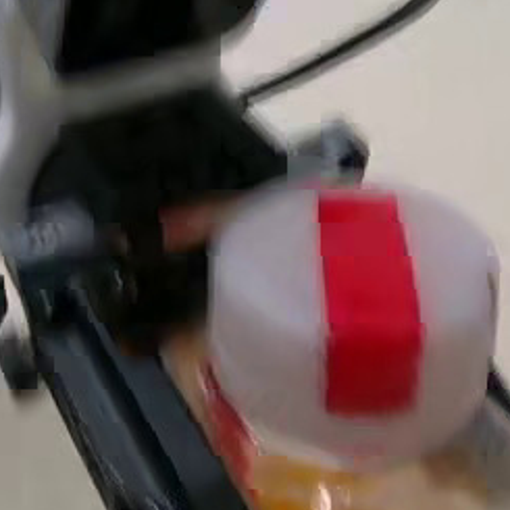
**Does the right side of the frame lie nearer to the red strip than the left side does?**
Yes

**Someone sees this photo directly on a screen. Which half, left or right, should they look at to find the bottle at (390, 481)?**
Right

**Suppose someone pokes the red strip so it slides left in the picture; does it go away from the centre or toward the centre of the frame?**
Toward the centre

